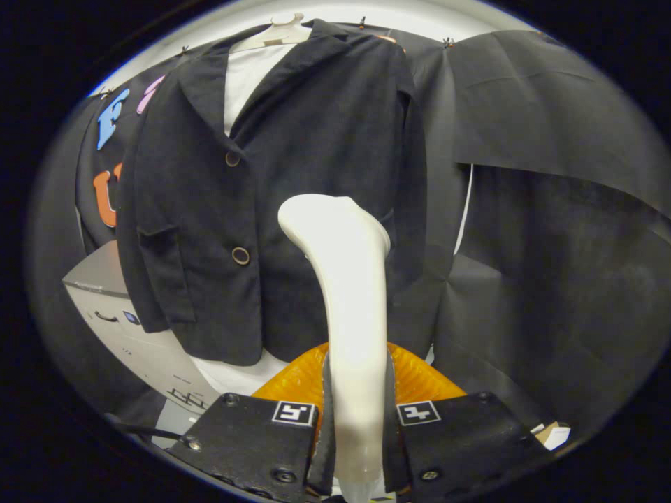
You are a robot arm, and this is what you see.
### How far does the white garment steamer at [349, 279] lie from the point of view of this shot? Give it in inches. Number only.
5

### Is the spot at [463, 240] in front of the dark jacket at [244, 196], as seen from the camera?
No

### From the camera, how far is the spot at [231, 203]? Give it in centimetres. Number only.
23

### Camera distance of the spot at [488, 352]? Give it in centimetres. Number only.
64

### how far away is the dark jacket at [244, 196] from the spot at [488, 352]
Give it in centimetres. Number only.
96

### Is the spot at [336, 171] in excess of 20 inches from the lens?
No

